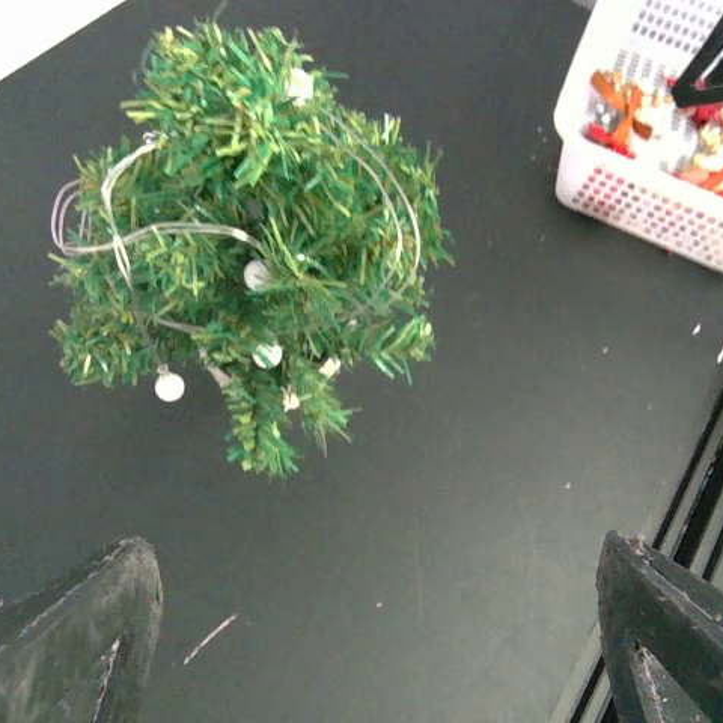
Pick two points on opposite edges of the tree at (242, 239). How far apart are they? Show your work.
Physical size ≈ 20.0 cm
Endpoints: (87, 159), (432, 337)
Apparent size = √((432 − 87)² + (337 − 159)²) = 388 px
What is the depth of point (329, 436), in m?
0.458
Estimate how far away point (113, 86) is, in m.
0.573
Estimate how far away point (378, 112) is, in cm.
59.9
